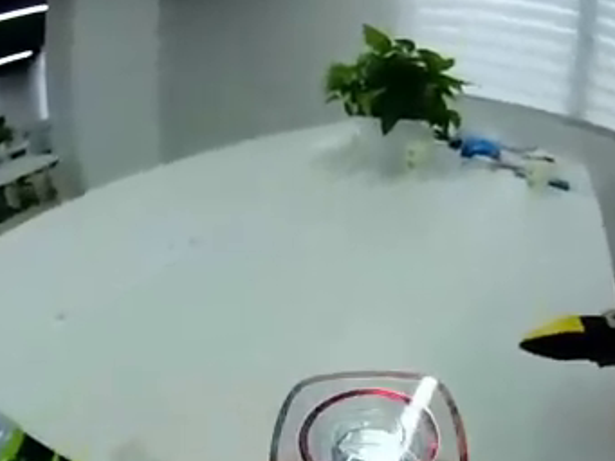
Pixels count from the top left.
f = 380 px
Measured from the camera, the farther of the spot at pixel (547, 350) and the spot at pixel (166, 308) is the spot at pixel (166, 308).
Measured from the camera, the farther of the spot at pixel (569, 89) and the spot at pixel (260, 0) is the spot at pixel (260, 0).
Measured from the camera, the farther of the spot at pixel (74, 262) and the spot at pixel (112, 325) is the spot at pixel (74, 262).
Relative to the camera, the spot at pixel (329, 119) sits at a depth of 2689 mm.
The distance separating the spot at pixel (329, 119) and the spot at pixel (547, 350) is roughly 2630 mm.
